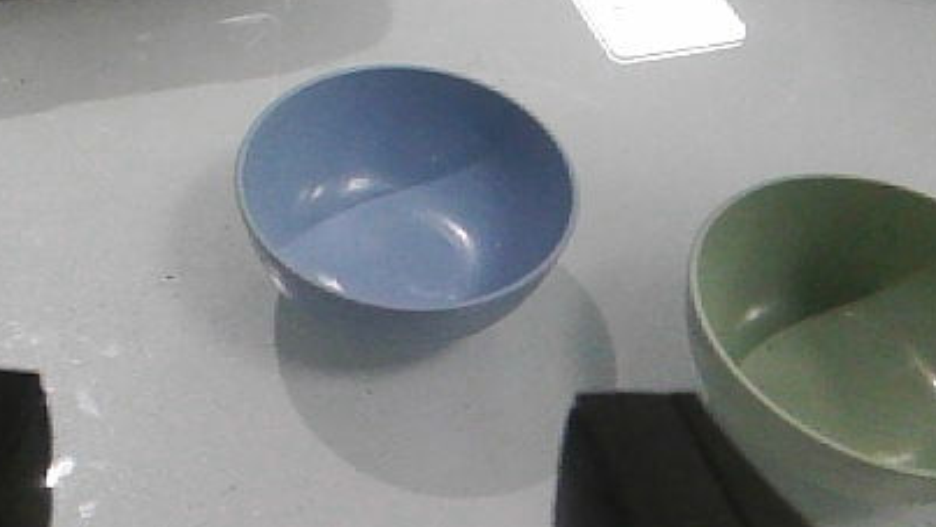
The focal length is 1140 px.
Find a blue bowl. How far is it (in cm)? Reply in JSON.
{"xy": [407, 198], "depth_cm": 50.7}
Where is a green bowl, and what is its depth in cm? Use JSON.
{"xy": [879, 340], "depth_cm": 45.6}
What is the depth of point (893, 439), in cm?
43.2
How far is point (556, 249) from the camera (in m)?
0.42
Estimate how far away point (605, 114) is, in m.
0.56
